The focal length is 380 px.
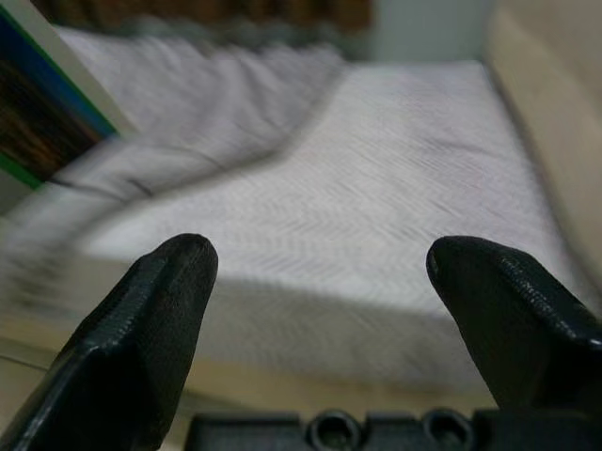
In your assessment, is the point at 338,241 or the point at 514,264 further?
the point at 338,241

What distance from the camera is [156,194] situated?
61.3 cm

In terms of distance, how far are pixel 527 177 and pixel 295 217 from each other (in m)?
0.40

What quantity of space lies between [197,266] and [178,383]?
25 mm

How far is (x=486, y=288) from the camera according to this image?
77mm

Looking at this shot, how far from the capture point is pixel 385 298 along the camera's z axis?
1.544 ft

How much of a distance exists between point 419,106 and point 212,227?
0.59 metres

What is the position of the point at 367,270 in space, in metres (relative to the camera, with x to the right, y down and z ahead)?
(0.085, 0.062, 0.494)

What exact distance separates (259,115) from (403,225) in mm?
437

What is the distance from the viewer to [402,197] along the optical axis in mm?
604

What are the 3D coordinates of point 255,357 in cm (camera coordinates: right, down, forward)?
(-7.1, 20.9, 58.8)

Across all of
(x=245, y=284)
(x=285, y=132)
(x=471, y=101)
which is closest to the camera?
(x=245, y=284)

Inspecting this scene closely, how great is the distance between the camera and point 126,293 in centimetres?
6.7

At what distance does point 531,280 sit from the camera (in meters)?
0.07

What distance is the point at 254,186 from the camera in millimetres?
647

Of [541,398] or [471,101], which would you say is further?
[471,101]

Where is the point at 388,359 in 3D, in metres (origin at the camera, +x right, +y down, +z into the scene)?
(0.117, 0.187, 0.520)

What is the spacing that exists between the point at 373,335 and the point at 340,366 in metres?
0.09

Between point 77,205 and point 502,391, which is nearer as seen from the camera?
point 502,391

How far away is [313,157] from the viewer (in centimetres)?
72.1

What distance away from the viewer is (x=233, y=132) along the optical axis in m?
0.77

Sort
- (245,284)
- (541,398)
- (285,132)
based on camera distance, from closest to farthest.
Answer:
1. (541,398)
2. (245,284)
3. (285,132)

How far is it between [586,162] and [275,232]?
0.40m
